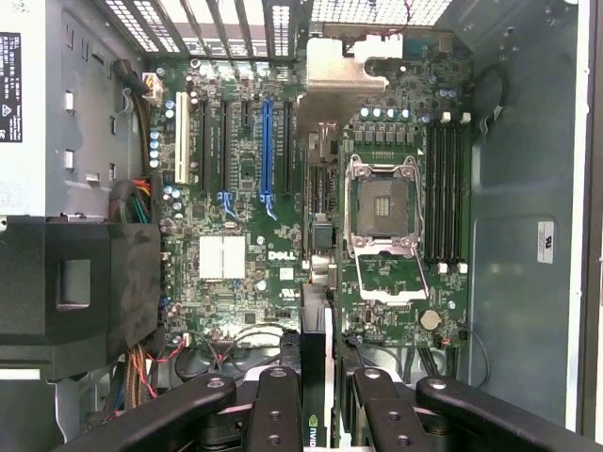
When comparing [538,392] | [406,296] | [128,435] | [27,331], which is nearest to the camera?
[128,435]

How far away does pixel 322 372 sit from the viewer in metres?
0.133

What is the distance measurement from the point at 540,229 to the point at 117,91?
35.4 cm

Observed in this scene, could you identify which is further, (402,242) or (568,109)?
(402,242)

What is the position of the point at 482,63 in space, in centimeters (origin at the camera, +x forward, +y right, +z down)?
(35.1, 17.4, -16.0)

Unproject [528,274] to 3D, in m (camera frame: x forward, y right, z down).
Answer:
(0.284, 0.176, 0.034)

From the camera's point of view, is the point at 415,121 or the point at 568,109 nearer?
the point at 568,109

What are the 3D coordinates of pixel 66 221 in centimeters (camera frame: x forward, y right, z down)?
(23.5, -15.0, -0.5)

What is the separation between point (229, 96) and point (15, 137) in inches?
7.62

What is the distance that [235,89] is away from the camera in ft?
1.199

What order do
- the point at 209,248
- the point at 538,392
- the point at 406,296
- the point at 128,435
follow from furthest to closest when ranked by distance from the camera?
the point at 209,248 → the point at 406,296 → the point at 538,392 → the point at 128,435

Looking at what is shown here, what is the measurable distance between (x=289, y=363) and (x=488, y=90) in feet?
1.114

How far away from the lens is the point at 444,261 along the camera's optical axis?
1.213ft

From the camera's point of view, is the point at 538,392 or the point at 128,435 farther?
the point at 538,392

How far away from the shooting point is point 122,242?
269 millimetres

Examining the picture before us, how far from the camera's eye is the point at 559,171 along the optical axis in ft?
0.815

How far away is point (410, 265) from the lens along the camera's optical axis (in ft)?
1.232

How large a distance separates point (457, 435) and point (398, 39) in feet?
1.120

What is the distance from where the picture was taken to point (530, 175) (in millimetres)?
284

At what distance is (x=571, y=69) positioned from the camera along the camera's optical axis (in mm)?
233

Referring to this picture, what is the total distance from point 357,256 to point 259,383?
0.266m

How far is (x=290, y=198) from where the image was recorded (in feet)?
1.210

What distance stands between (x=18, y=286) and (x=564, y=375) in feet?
1.120
